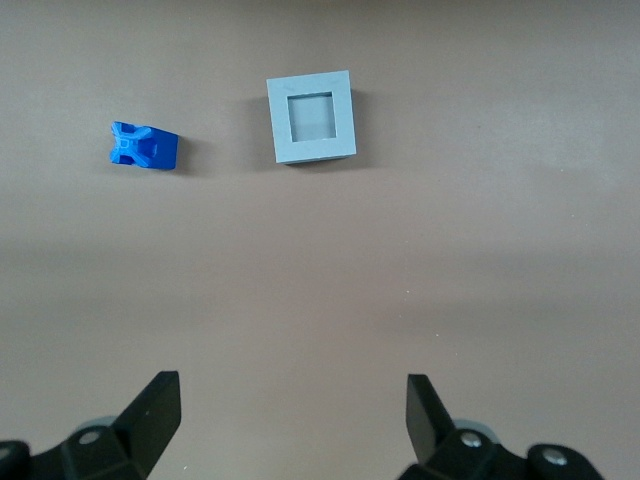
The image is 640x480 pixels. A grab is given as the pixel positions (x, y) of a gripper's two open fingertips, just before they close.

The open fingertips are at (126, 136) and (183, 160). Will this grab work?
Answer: No

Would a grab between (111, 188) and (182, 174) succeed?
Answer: No

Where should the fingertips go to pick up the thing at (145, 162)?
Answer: [[138, 177], [146, 114]]

